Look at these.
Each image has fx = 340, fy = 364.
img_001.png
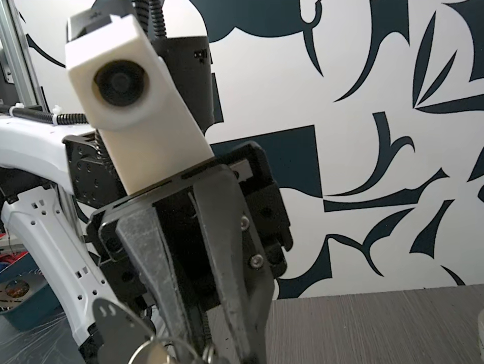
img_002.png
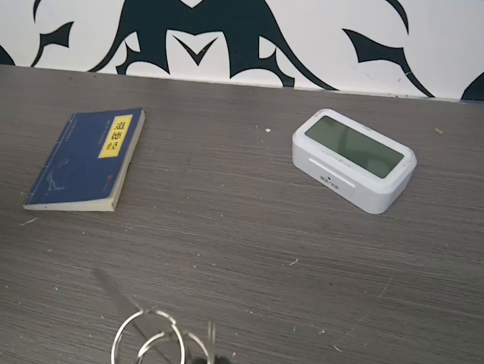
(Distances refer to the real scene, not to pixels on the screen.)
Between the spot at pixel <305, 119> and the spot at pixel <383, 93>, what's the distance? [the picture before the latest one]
13.5 cm

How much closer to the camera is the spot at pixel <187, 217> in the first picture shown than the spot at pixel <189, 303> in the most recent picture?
18.6 cm

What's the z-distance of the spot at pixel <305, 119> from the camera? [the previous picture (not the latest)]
64.5 cm

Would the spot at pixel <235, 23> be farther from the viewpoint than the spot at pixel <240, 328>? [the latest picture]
yep

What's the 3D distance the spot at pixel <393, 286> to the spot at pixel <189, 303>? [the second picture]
21.1 cm

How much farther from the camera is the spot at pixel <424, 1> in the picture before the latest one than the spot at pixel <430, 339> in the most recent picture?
24.0 cm

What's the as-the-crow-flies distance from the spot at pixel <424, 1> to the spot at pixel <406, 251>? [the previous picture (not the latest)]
41.2 cm

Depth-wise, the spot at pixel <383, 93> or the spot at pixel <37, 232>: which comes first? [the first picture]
the spot at pixel <37, 232>

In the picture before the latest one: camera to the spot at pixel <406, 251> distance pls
69.1 cm

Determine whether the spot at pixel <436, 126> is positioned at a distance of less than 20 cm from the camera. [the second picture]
nope

